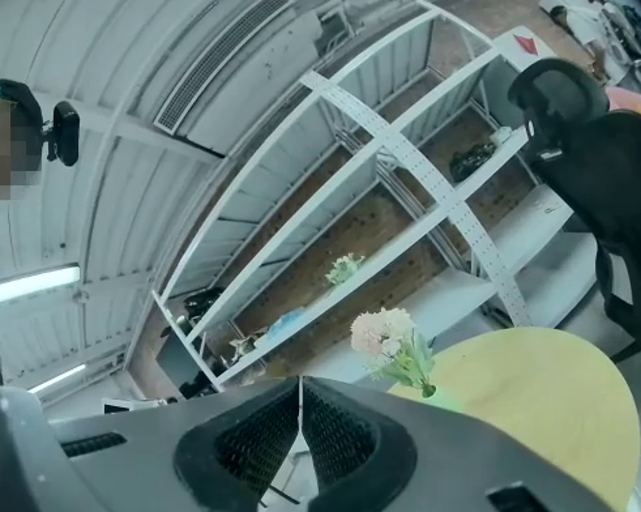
What's the z-distance of point (307, 146) from the camera, in meters?
Answer:
1.32 metres
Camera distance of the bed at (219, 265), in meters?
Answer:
bed not found
